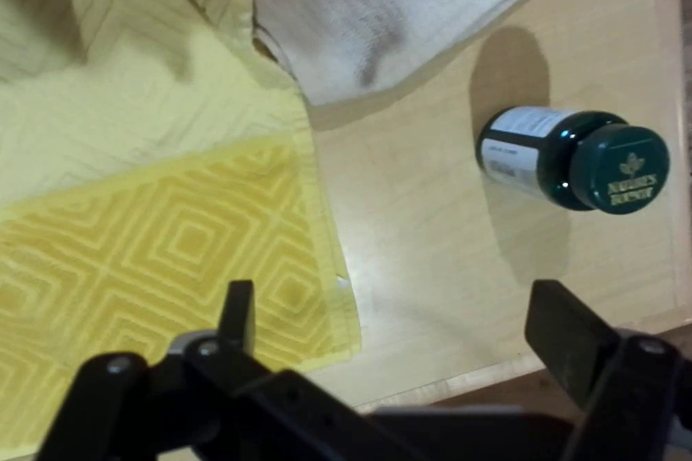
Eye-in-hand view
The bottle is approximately 47 mm in width.
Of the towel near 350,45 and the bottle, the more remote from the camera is the towel.
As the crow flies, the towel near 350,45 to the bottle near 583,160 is 132 mm.
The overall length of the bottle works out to 110 mm.
